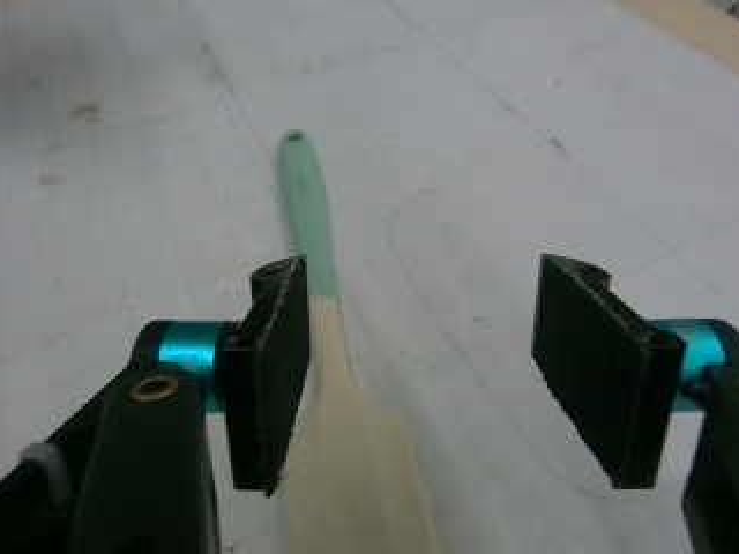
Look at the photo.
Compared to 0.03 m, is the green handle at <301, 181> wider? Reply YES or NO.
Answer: NO
